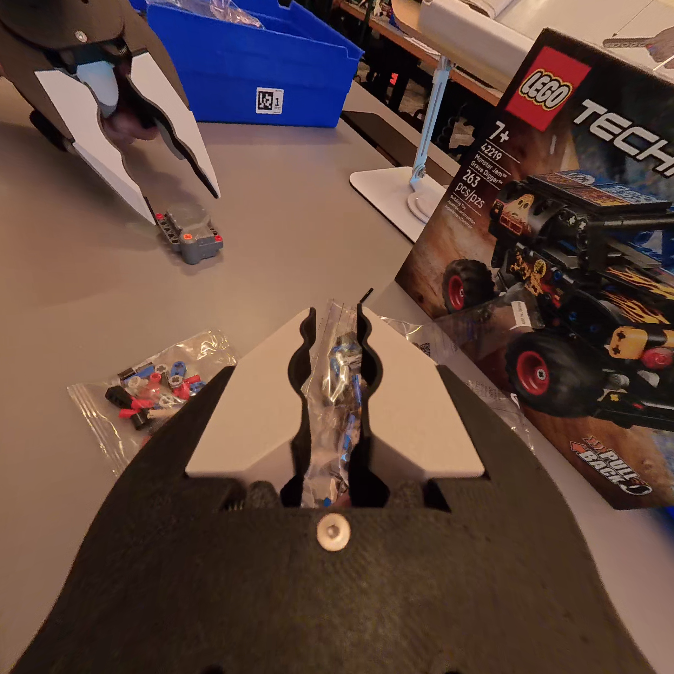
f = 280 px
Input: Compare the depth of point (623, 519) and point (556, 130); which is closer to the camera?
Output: Point (556, 130).
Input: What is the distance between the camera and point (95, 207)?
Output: 0.248 meters.
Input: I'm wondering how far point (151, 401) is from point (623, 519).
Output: 0.345 meters.
